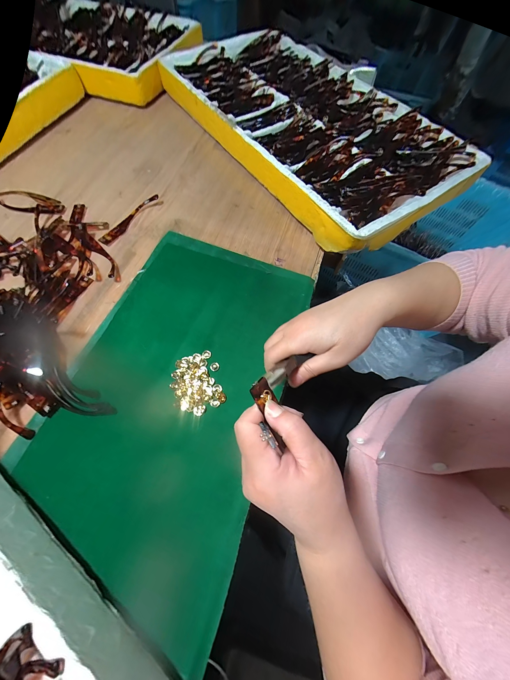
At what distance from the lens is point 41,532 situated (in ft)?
0.760

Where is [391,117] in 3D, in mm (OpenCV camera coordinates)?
(297, -486, 497)

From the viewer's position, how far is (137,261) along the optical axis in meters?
0.399

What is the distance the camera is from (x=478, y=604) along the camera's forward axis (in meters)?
0.135

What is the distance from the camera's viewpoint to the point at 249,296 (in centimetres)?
36.8

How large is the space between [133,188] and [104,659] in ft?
2.159

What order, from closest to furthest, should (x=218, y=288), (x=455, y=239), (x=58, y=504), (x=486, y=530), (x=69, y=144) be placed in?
(x=486, y=530)
(x=58, y=504)
(x=218, y=288)
(x=69, y=144)
(x=455, y=239)

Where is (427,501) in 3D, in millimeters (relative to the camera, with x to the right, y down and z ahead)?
(138, 129, 183)

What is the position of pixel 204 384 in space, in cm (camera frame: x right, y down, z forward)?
(-6.8, 6.0, 30.8)

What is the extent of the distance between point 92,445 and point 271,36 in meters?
1.032

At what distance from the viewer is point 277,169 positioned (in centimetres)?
40.5

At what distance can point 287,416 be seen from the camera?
0.173 m

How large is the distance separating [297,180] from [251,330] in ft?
0.907

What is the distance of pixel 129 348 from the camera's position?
12.98 inches

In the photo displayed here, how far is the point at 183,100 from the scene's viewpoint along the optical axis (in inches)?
21.83

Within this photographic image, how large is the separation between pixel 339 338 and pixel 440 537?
161 mm

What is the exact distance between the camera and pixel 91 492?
255mm

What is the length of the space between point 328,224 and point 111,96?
68.0 cm

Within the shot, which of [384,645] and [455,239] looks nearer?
[384,645]

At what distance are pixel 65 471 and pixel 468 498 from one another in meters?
0.394

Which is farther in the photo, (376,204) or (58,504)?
(376,204)

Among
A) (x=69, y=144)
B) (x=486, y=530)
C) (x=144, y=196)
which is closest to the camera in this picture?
(x=486, y=530)

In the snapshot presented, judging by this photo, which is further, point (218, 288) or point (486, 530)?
point (218, 288)
